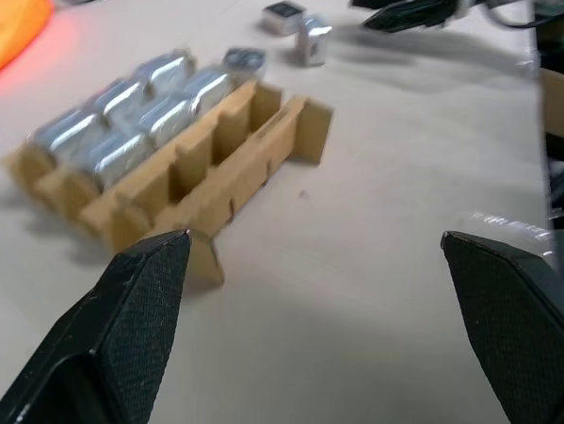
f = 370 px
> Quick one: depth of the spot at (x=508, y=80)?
39.6 centimeters
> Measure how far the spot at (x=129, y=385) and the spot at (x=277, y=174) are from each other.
23.6 centimeters
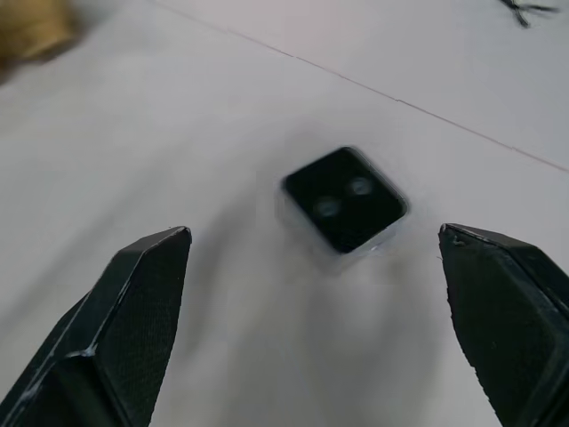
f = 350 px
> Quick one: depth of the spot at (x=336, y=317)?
13.4 centimeters
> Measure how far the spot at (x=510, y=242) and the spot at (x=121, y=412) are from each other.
8.4 centimeters
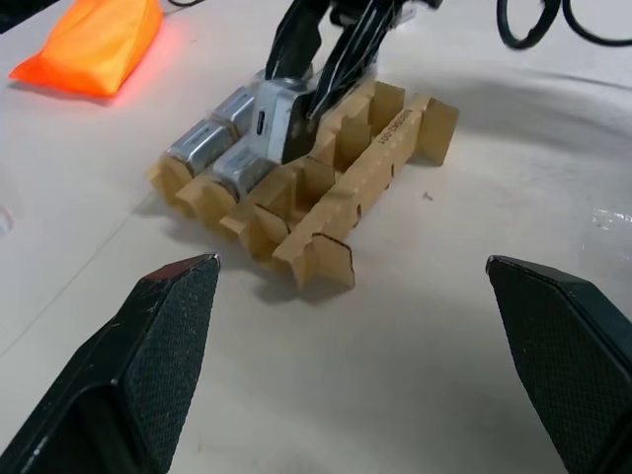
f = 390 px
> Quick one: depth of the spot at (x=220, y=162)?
25.3 centimeters
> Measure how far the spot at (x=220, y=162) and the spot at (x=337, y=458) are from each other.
18.4 centimeters
